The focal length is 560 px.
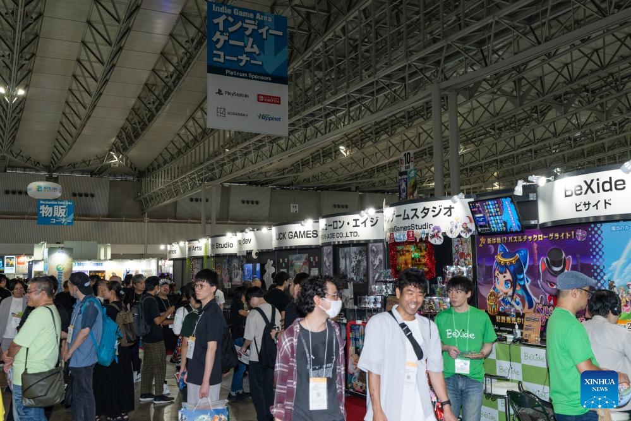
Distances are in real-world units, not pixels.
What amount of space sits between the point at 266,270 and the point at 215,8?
8.43 m

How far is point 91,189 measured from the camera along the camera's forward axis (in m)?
26.0

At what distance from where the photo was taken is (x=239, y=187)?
27.9 metres

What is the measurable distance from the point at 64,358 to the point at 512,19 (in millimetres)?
8538

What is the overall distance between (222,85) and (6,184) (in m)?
20.4

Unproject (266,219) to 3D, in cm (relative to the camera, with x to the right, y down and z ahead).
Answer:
(-249, 43, 2855)

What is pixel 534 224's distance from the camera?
6.51m

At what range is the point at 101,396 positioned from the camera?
5.49 metres

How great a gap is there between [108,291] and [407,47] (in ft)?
21.0

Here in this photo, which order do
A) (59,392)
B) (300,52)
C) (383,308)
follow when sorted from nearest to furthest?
(59,392), (383,308), (300,52)

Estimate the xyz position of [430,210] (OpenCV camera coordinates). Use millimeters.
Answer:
(1606, 4, 7887)

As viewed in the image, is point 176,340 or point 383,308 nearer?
point 383,308

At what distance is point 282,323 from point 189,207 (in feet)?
74.8

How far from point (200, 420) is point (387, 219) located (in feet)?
18.5

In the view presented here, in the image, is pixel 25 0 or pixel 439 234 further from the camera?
pixel 25 0

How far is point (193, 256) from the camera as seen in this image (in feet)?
63.8

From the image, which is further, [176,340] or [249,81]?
[176,340]

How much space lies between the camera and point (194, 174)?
69.7 ft

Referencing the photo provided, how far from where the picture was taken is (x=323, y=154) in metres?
22.7

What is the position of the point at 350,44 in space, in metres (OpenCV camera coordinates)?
(0.78, -3.65, 12.41)

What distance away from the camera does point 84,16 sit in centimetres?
1071

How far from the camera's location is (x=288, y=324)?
4.62 meters

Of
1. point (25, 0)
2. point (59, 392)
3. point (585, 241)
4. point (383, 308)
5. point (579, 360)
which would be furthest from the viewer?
point (25, 0)
